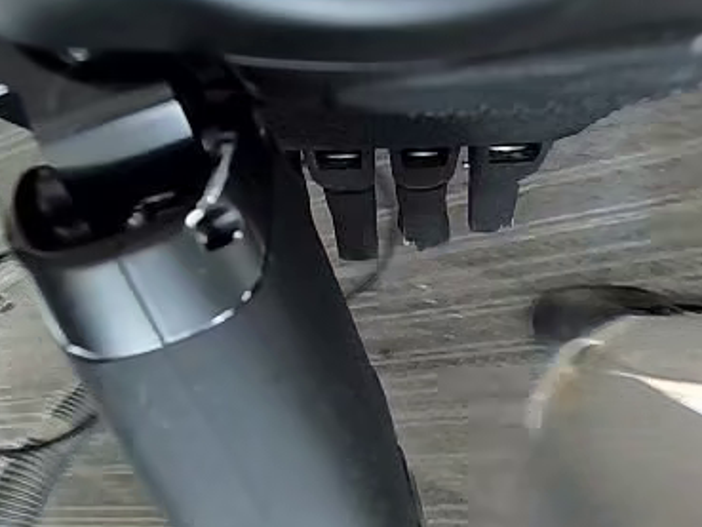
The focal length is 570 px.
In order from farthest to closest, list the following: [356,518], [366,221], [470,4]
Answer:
[366,221] > [356,518] > [470,4]

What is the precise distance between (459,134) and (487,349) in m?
0.540

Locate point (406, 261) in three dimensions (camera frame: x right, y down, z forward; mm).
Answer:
(60, -1, 624)

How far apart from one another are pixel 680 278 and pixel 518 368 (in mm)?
169

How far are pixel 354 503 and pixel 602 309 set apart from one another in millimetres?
536

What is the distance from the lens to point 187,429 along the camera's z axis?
6.2 centimetres

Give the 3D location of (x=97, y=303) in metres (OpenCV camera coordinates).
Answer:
(-0.025, 0.004, 0.056)

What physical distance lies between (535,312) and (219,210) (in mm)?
557

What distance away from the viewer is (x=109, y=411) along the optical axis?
63 millimetres

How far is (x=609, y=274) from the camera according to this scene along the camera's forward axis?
21.67 inches

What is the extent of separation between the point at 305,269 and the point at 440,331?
0.559 metres

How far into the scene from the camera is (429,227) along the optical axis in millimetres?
181

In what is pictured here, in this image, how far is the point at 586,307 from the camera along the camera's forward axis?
1.827 feet

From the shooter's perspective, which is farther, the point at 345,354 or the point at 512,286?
the point at 512,286

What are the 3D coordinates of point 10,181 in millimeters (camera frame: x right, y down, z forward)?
(-478, -114, 809)

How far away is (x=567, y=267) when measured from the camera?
0.562m

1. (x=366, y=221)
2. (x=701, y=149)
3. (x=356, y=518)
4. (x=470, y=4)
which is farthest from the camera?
(x=701, y=149)

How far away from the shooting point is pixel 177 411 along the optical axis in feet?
0.201

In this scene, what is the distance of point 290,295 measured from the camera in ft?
0.212

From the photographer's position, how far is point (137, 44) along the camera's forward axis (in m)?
0.052

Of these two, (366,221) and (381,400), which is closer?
(381,400)

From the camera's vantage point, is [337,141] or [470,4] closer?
[470,4]

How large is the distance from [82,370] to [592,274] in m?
0.560
